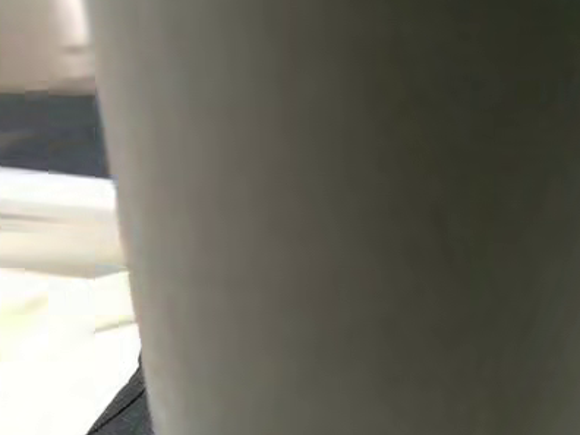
A string stretched from the point at x=308, y=340 to the leg at x=400, y=229 would measure 1.2 cm.
The photo places the leg at x=400, y=229 at a depth of 4.3 cm.
The actual distance between the point at x=235, y=311 and the point at x=574, y=404 is close to 3.0 cm.
The distance between the lens and the point at x=308, y=340 is 4.7 cm.
The camera sees the point at x=235, y=311 at a depth of 4.9 cm.
Comparing the point at x=418, y=40 with the point at x=112, y=429, the nearer to the camera is the point at x=418, y=40.
